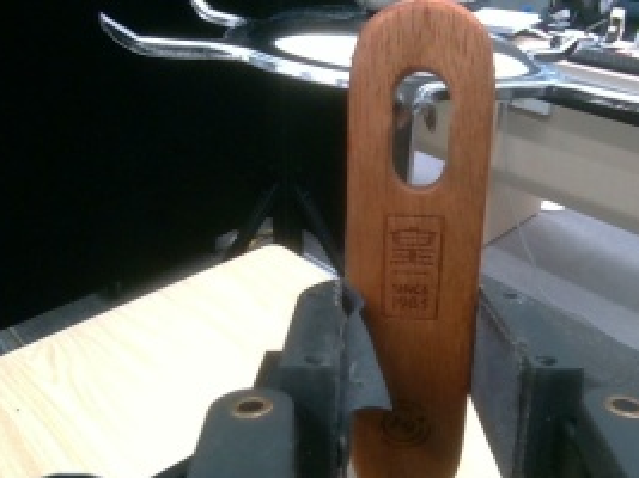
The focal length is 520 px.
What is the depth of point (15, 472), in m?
0.450
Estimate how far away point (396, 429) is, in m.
0.097
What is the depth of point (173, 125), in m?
1.337
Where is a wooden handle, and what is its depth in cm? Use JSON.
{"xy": [412, 235], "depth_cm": 9.2}
